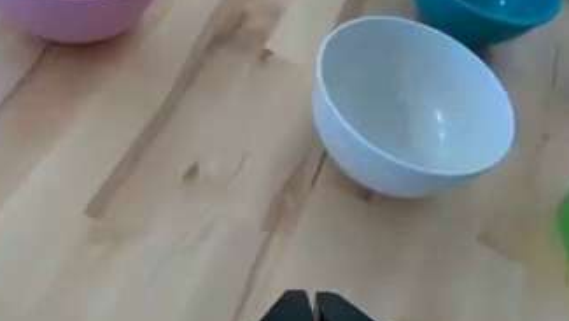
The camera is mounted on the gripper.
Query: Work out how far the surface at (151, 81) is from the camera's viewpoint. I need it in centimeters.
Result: About 43 cm from the camera.
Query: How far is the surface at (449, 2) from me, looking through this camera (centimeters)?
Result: That's 50 cm.
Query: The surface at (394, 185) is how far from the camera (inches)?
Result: The depth is 15 in.
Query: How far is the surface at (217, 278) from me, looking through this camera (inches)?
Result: It's roughly 14 in from the lens.
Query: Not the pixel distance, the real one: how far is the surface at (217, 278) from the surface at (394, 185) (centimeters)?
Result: The distance is about 13 cm.
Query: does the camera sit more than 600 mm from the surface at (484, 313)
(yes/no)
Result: No.
